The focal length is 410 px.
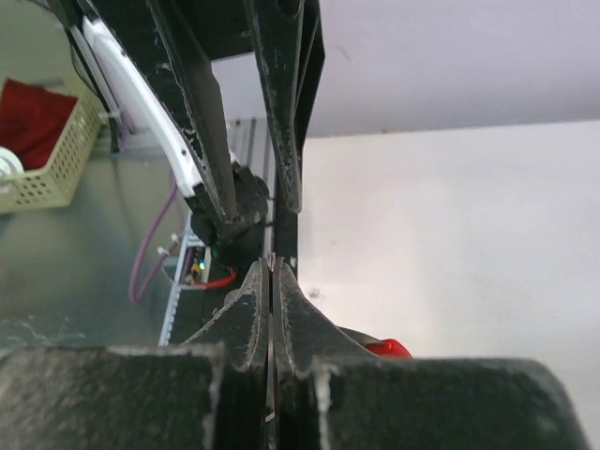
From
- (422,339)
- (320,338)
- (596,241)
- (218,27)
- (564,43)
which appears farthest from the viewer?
(564,43)

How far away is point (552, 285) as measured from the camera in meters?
0.497

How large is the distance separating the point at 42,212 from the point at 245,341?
27.12 inches

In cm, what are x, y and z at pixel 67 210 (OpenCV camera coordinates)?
(-37.8, -2.4, 63.1)

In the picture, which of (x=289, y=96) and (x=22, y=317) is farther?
(x=22, y=317)

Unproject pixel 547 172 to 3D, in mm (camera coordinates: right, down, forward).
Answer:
(364, -77, 616)

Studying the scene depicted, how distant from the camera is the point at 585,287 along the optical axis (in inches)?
19.41

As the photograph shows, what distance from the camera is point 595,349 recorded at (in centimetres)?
44.6

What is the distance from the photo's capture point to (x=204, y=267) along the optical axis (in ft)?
1.767

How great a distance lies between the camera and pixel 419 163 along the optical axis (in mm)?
648

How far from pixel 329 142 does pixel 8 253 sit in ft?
1.756

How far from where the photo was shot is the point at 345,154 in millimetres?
676

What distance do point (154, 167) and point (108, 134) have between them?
0.507 ft

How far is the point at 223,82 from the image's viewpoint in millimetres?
696

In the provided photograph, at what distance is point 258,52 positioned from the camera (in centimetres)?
13.2

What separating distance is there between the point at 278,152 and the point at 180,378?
0.128m

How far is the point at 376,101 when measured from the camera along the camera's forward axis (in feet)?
2.370

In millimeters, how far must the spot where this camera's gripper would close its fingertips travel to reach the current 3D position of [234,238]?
324

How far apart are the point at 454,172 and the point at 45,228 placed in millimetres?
640

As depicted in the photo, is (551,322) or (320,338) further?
(551,322)

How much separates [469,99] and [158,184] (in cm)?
55.2

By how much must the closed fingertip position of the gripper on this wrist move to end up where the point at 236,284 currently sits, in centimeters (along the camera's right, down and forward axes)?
(-7.1, 5.9, 36.6)

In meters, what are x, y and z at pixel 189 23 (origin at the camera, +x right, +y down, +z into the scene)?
(-0.044, -0.081, 0.159)

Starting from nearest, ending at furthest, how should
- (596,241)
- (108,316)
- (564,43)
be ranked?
(108,316) < (596,241) < (564,43)

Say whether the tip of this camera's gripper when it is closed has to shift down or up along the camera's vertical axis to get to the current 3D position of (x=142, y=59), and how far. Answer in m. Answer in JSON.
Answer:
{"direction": "up", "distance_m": 0.072}

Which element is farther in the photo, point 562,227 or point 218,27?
point 562,227

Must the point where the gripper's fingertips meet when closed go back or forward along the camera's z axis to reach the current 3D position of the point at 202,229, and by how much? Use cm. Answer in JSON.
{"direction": "forward", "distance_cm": 29.0}
